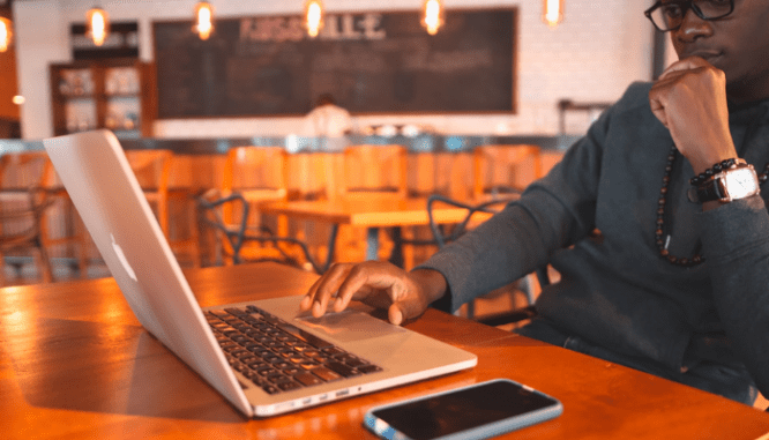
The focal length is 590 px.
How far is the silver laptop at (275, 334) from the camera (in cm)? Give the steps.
Edges: (43, 141), (431, 379)
Physical size ≈ 38.3 cm
Size in the image = √((431 − 43)² + (379 − 141)²) = 455 px
Depth = focal length × physical size / size in the image = 590 × 38.3 / 455 = 49.7 cm
